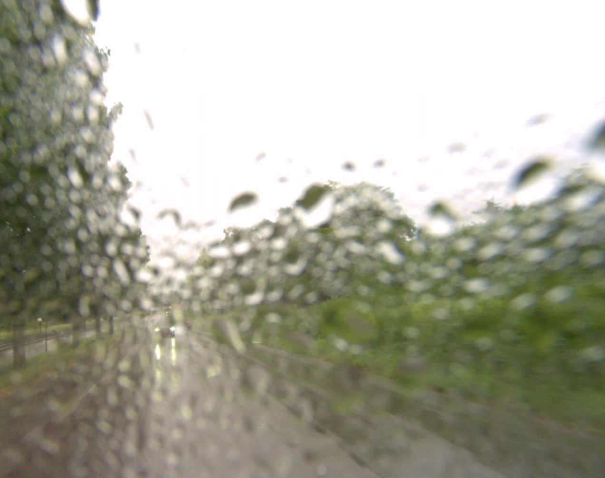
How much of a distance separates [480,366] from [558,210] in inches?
425

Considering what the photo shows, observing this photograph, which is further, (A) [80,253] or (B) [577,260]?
(B) [577,260]

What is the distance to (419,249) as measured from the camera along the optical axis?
33982mm

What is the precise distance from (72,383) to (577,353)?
9.50 m

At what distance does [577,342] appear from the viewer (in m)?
7.57

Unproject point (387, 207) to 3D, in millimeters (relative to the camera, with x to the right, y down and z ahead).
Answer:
(6308, -2328, 40493)

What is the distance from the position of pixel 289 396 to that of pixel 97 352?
38.5ft

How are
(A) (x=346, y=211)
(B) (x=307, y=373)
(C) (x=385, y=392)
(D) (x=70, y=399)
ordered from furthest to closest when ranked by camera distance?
(A) (x=346, y=211) → (B) (x=307, y=373) → (C) (x=385, y=392) → (D) (x=70, y=399)

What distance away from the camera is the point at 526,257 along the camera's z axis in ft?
62.9

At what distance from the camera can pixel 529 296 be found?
38.3ft

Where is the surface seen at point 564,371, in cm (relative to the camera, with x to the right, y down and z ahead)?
(391, 217, 786)

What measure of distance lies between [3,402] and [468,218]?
119 feet

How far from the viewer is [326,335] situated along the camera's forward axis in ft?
60.0

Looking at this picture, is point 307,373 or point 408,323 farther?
point 307,373

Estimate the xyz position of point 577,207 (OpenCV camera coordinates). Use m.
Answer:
(8.86, -0.78, 18.36)

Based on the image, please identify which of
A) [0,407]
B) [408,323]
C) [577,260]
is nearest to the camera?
[0,407]

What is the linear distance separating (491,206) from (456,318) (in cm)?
2229

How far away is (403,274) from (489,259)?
7667 millimetres

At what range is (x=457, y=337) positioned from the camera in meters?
10.6

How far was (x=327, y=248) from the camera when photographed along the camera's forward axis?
38635 mm

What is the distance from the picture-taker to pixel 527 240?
867 inches

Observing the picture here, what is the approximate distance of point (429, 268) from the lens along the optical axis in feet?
96.7

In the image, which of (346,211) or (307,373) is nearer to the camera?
(307,373)
